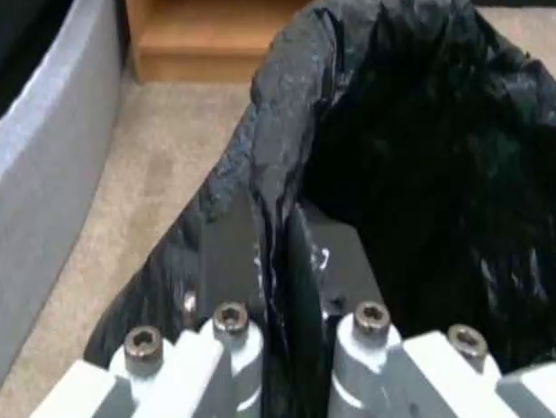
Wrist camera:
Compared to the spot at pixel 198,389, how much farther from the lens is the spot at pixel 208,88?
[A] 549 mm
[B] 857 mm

[B]

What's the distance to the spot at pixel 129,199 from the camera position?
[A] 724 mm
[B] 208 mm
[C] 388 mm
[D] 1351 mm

[A]

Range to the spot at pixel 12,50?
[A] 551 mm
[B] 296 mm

[A]

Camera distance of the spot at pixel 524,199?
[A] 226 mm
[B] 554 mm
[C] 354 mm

[A]

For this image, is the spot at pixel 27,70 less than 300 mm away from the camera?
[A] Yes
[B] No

[B]

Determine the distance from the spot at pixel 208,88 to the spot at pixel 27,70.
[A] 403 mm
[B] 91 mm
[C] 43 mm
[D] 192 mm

[A]

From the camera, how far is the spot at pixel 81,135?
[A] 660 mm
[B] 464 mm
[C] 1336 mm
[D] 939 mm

[A]

